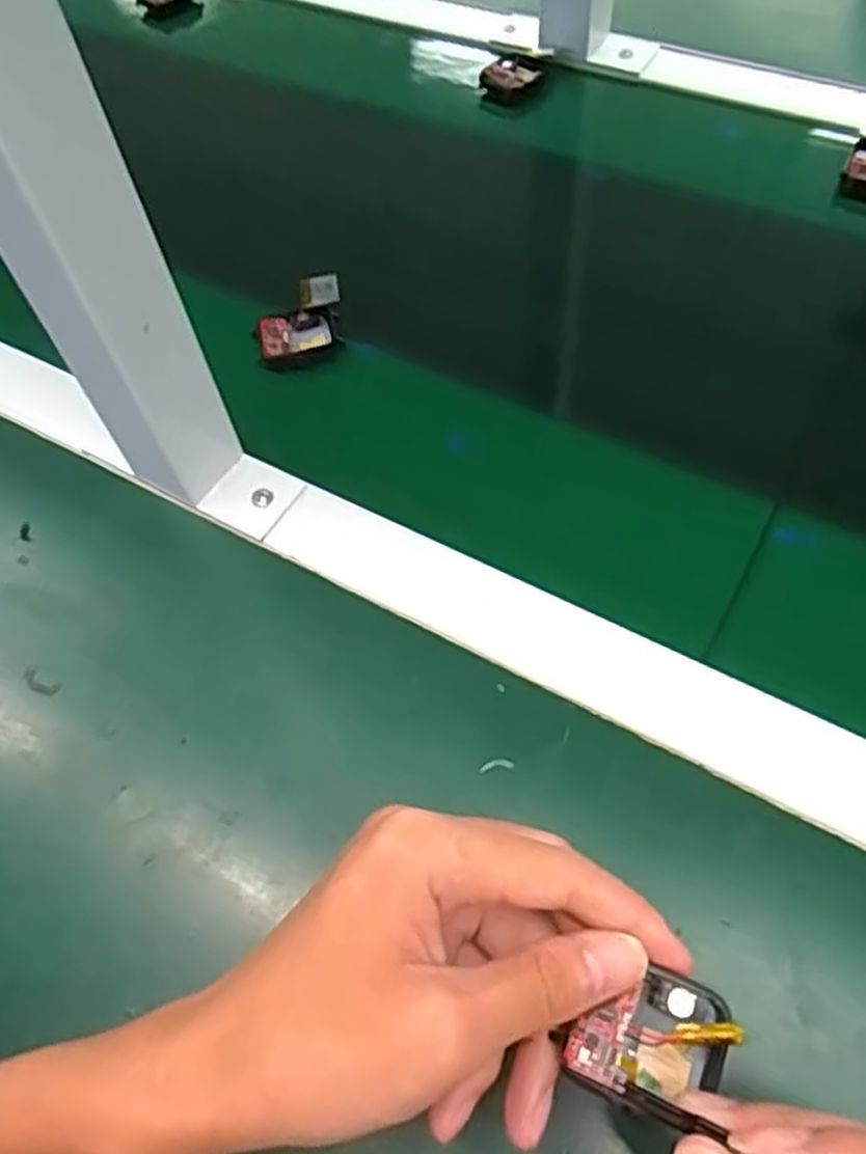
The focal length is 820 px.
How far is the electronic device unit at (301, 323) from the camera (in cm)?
45.6
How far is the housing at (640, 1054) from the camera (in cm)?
23.5
